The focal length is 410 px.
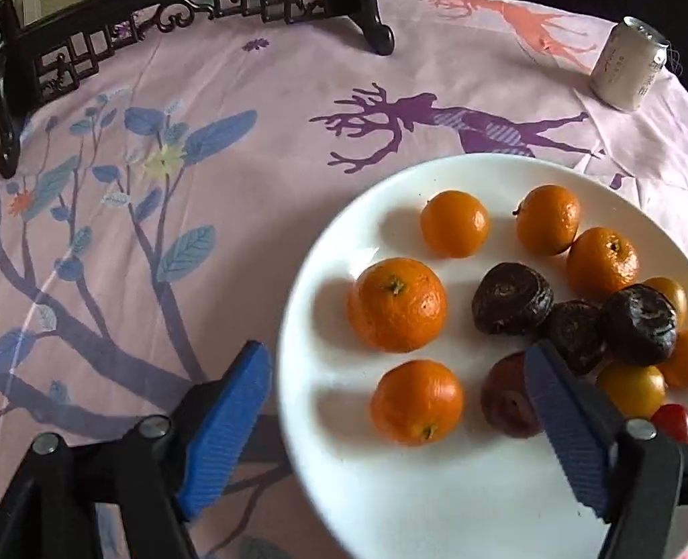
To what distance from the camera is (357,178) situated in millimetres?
254

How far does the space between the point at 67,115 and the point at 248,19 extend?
0.712 feet

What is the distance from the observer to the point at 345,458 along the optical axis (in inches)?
6.40

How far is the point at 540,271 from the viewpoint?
0.220 m

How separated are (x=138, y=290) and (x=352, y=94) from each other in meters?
0.216

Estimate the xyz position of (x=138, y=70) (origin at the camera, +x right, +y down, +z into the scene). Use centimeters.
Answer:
(-20.4, -19.1, 32.3)

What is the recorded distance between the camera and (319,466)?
0.149m

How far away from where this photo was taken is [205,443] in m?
0.080

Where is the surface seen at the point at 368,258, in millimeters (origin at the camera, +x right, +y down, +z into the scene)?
(13, -11, 210)

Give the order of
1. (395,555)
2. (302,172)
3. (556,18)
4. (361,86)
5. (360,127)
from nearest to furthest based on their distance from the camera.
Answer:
(395,555) → (302,172) → (360,127) → (361,86) → (556,18)

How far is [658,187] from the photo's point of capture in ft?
0.845

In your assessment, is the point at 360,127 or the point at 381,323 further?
the point at 360,127

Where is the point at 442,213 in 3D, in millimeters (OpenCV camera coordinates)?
(50, -33, 204)

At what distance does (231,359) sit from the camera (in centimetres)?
19.9

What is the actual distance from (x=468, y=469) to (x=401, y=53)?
1.150 feet

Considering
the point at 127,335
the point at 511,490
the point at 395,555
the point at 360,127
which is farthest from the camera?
the point at 360,127

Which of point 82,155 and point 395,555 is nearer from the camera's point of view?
point 395,555

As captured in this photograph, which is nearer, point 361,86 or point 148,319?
point 148,319

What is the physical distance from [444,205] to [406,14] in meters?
0.323

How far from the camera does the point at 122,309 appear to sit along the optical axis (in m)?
0.211

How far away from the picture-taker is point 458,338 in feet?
0.658

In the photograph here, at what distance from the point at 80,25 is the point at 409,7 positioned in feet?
1.188

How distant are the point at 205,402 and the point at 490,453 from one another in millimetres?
139
